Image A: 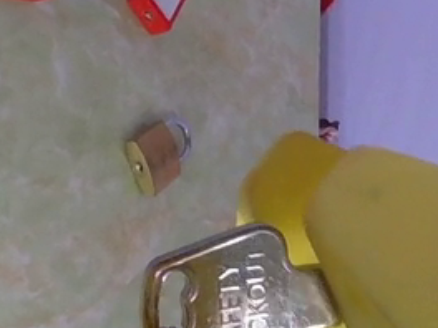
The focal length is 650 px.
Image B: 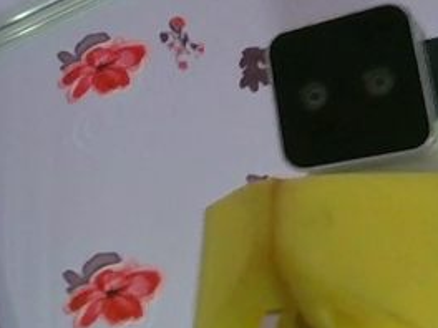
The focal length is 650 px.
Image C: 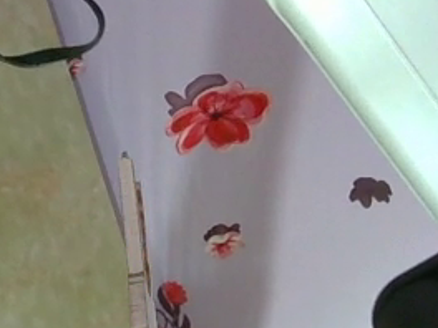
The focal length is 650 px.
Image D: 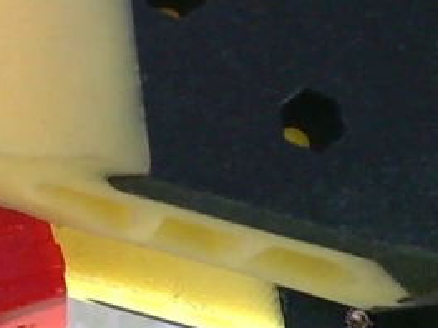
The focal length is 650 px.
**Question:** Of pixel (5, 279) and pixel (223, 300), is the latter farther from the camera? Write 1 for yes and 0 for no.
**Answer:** 1

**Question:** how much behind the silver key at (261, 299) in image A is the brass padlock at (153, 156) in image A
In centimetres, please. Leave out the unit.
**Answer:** 39.6

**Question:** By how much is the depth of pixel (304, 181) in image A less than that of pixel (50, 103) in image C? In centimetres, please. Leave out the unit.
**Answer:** 52.8

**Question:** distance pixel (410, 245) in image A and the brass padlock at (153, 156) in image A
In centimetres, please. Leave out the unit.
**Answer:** 41.9

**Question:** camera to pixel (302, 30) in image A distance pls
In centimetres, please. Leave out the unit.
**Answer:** 76.4

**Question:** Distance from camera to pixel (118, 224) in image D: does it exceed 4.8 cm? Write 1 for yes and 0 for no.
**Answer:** 1

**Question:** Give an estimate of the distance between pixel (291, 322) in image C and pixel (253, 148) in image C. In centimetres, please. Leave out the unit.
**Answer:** 19.3

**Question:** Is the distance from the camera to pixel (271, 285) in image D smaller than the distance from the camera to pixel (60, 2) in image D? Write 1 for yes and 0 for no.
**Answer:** 0

